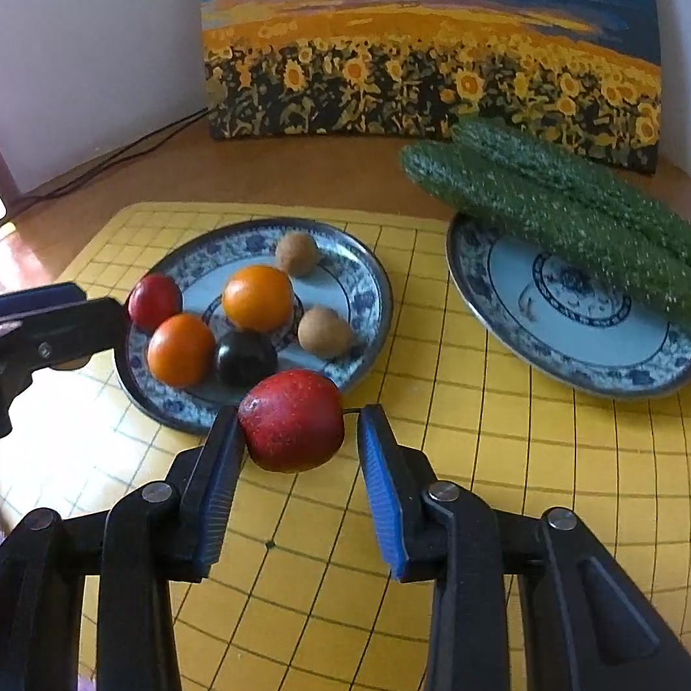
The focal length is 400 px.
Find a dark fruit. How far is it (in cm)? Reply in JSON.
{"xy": [289, 417], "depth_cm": 10.4}
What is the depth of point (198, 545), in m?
0.067
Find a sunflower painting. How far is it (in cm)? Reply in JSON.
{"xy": [401, 4], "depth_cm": 28.9}
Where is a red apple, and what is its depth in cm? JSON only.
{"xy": [155, 300], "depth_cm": 19.6}
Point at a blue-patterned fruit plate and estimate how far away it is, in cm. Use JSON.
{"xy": [576, 329], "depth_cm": 17.4}
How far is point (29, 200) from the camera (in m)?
0.418
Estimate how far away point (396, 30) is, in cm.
30.4
